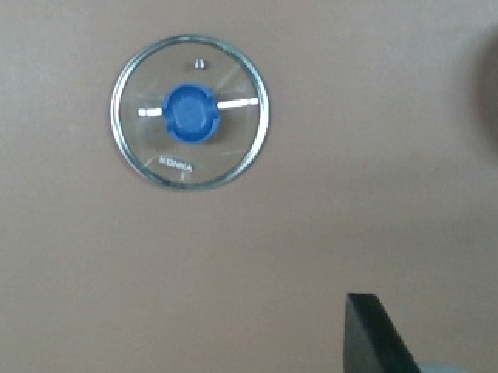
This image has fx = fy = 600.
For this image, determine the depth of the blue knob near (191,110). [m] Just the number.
0.609
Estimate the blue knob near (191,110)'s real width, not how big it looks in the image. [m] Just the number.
0.057
